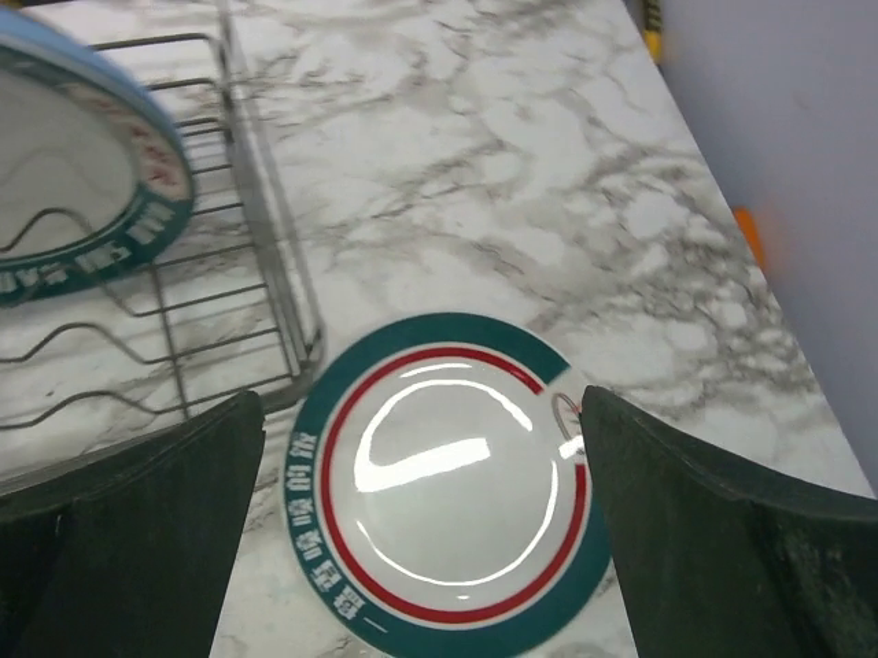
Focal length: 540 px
Of the left or right border of the picture, which does the blue plate at [96, 174] sit nearer to? left
Swinging the camera right or left would put the blue plate at [96, 174] closer to the centre of view. Which is it? left
